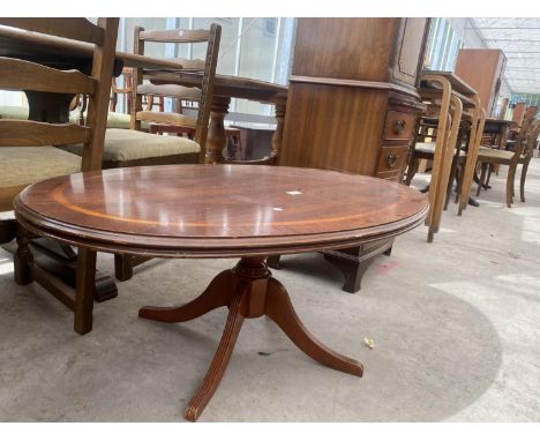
Question: How far does the camera sit from the green seat cushion at (140, 146)? Answer in a sentence.
Answer: From the lens, the green seat cushion at (140, 146) is about 2.07 m away.

Question: camera to the point at (32, 356) distance pls
Answer in a sentence.
Answer: Looking through the camera, the point at (32, 356) is about 1.63 m away.

Question: Roughly how far is the wooden furniture stack at (354, 106) from the green seat cushion at (140, 146) in the actual scene? Answer in a sentence.
Answer: The Euclidean distance from the wooden furniture stack at (354, 106) to the green seat cushion at (140, 146) measures 0.80 m.

